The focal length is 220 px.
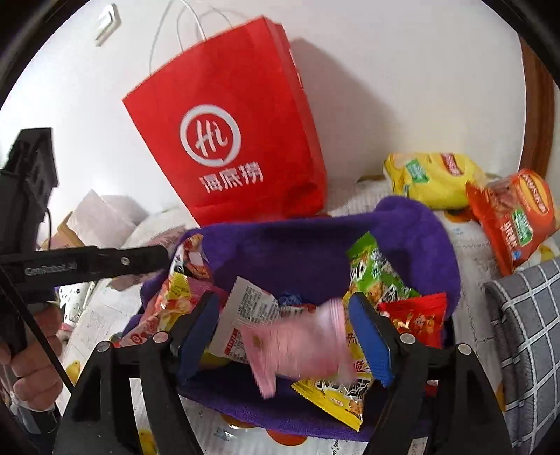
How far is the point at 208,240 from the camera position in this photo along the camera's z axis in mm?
294

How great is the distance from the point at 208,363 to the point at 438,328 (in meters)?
0.181

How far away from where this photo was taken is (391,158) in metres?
0.282

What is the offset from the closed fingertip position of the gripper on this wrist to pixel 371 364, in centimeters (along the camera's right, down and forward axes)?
(3.7, 1.9, -5.1)

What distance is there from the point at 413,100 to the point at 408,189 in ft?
0.542

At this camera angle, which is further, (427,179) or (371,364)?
(427,179)

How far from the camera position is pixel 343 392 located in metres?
0.103

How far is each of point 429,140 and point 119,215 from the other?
29.56 inches

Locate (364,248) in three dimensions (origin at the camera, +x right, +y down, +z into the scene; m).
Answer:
(0.063, 0.008, 0.163)

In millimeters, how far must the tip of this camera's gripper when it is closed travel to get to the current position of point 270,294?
37

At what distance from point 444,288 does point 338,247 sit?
126 millimetres

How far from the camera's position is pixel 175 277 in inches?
8.23

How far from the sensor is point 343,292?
0.202 m

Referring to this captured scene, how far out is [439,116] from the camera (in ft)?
0.812

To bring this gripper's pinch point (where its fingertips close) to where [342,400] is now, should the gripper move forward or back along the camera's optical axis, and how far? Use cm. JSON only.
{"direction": "back", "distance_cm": 2.8}

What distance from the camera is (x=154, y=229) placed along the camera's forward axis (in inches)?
17.62

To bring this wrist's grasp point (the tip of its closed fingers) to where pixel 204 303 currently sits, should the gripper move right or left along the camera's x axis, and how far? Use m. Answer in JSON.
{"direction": "left", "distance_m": 0.041}

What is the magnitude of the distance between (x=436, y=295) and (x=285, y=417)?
0.131 meters

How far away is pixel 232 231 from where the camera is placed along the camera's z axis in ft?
0.929

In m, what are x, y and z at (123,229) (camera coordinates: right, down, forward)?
(-0.457, -0.024, 0.486)

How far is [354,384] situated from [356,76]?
14.25 inches

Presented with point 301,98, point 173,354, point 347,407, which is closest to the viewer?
point 173,354

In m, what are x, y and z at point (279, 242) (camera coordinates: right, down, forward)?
(-0.006, 0.006, 0.265)

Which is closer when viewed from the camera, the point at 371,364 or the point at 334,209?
the point at 371,364

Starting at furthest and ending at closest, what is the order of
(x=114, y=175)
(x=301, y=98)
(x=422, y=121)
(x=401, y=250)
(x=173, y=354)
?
(x=114, y=175)
(x=422, y=121)
(x=301, y=98)
(x=401, y=250)
(x=173, y=354)

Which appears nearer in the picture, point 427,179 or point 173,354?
point 173,354

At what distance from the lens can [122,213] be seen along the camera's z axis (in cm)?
49.7
